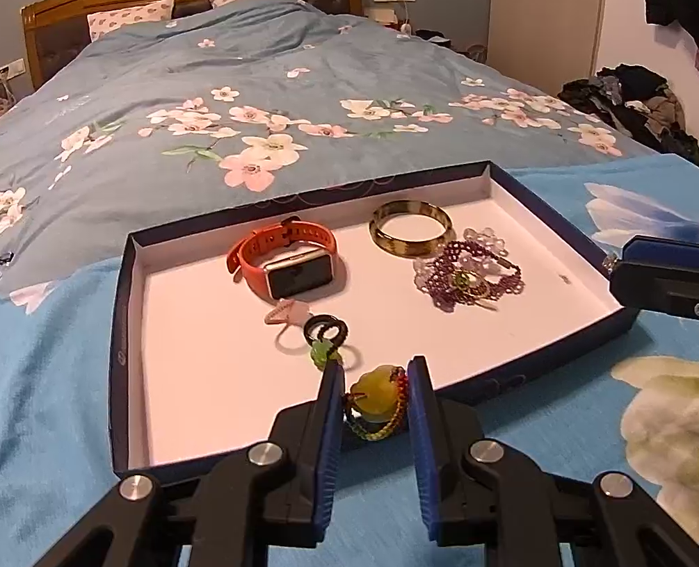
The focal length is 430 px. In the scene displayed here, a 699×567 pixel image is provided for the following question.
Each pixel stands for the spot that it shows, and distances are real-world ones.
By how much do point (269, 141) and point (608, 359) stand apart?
20.45 inches

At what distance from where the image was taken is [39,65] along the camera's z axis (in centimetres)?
155.0

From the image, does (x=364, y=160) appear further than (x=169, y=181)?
Yes

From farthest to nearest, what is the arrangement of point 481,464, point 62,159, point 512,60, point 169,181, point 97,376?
point 512,60 > point 62,159 > point 169,181 > point 97,376 > point 481,464

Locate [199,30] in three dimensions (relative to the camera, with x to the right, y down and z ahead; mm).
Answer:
(-643, -1047, 1488)

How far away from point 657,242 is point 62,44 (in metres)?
2.388

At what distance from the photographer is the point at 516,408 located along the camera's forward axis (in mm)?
203

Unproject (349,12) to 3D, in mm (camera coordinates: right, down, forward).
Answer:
(-17, -1403, 1910)

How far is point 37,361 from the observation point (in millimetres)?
221

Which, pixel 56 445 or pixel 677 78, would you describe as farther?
pixel 677 78

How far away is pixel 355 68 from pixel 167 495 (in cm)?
115.1

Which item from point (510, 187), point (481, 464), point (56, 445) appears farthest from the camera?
point (510, 187)

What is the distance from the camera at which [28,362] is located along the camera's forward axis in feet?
0.714

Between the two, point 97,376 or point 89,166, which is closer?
point 97,376

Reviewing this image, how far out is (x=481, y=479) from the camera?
0.247 feet

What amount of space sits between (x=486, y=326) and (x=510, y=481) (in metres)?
0.184

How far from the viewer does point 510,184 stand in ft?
1.076

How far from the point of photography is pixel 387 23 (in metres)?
2.055

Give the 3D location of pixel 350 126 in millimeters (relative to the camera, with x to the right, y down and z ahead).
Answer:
(-1, -273, 711)

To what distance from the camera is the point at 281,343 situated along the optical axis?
0.242m

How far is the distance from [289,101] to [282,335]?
2.407 ft

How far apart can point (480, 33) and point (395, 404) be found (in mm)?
2799

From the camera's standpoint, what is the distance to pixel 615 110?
4.254ft
